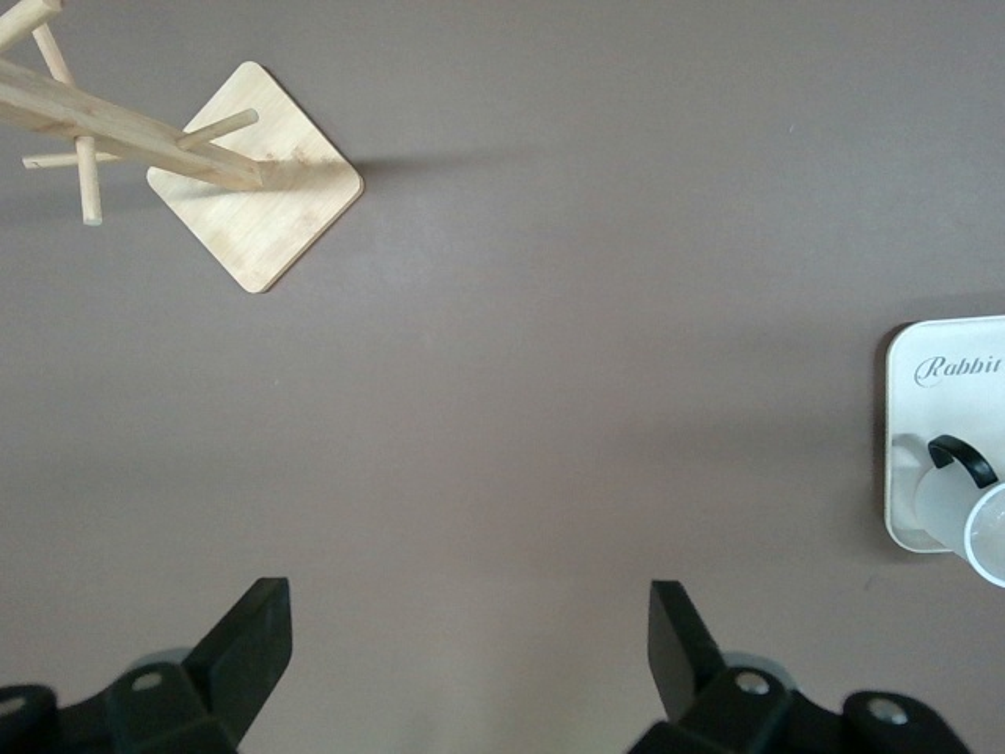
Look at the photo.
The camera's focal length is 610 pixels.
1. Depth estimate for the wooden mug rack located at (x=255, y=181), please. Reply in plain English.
From the viewpoint of this photo, the wooden mug rack located at (x=255, y=181) is 56.8 cm away.
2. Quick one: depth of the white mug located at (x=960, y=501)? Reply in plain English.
The distance from the camera to the white mug located at (x=960, y=501) is 50.6 cm.
